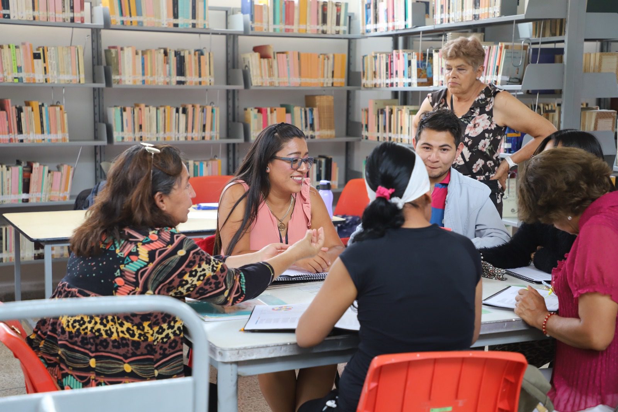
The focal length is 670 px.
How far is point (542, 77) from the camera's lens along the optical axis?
3773 millimetres

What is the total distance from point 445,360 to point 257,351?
44 centimetres

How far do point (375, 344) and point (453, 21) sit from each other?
12.0 feet

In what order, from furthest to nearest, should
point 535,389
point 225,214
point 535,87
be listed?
1. point 535,87
2. point 225,214
3. point 535,389

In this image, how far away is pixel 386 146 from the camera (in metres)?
1.53

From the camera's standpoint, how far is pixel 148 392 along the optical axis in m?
1.25

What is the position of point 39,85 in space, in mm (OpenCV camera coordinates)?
(-1898, -849, 4695)

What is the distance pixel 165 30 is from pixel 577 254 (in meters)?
4.08

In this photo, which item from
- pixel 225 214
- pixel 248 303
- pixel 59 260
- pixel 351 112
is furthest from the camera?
pixel 351 112

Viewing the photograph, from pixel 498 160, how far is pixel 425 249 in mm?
2139

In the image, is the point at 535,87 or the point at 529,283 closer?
the point at 529,283

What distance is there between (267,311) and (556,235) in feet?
3.50

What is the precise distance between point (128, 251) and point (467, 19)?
359 cm

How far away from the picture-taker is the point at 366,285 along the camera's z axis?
1463 millimetres

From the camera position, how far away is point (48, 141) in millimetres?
4832

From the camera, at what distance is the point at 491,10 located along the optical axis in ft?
14.1

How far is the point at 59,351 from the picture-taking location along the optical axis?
1600mm

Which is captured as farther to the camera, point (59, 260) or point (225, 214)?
point (59, 260)

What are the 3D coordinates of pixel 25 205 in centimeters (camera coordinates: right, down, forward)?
(-204, 0, 479)

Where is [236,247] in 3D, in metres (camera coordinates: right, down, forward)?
(-0.27, 0.15, 2.48)

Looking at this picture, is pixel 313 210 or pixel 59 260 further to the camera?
pixel 59 260

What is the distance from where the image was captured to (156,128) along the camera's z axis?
5133mm

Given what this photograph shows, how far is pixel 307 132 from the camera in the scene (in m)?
5.69
